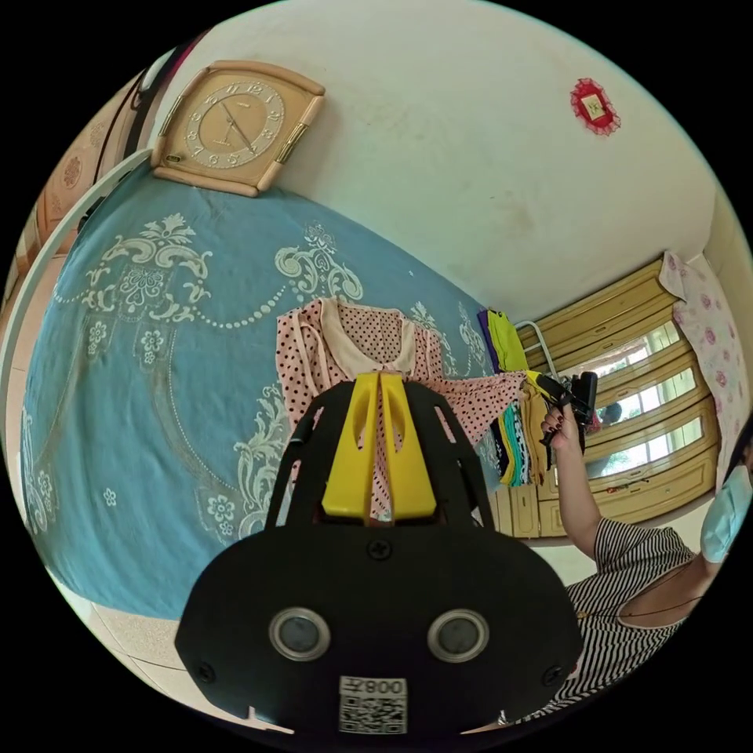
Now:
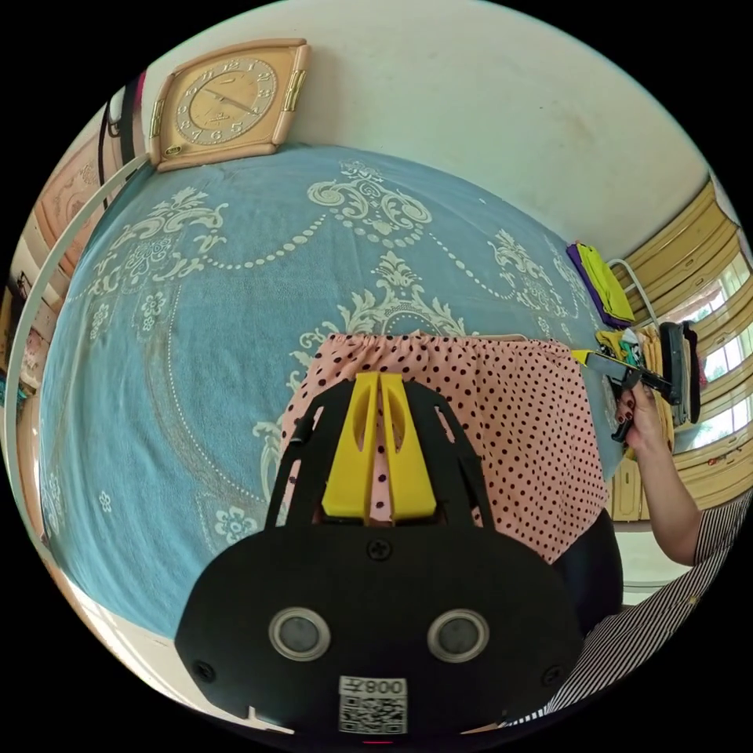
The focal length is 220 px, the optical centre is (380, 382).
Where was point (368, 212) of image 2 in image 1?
[316, 286]
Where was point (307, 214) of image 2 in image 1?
[272, 283]
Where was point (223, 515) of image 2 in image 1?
[213, 501]
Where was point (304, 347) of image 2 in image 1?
[265, 396]
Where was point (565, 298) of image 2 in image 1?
[460, 360]
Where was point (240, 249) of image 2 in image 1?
[222, 308]
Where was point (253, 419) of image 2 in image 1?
[234, 440]
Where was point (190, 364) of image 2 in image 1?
[189, 398]
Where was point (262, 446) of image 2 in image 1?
[238, 457]
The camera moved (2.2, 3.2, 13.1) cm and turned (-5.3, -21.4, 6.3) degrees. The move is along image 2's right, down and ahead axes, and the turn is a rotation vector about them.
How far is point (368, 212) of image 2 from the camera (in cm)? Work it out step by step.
Match in image 1: (316, 286)
Lens distortion: too large to triangulate
Depth ≈ 26.1 cm
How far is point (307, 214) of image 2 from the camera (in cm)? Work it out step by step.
Match in image 1: (272, 283)
Lens distortion: too large to triangulate
Depth ≈ 22.8 cm
